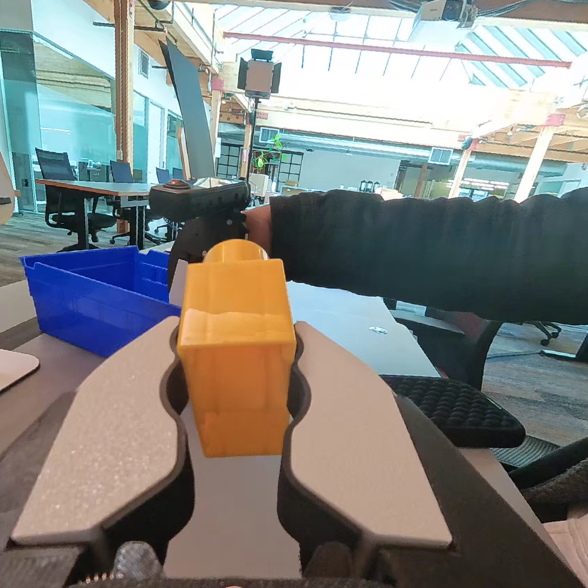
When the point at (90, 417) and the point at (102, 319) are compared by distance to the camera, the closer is the point at (90, 417).
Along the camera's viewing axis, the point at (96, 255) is 56.2 centimeters out.
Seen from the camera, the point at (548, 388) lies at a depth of 256.0 centimeters.
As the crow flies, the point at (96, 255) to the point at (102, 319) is 18.7 centimeters.
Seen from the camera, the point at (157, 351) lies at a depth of 10.1 centimeters.
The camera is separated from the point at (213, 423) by 11.0 centimeters.
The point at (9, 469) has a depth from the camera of 6.0 centimeters.
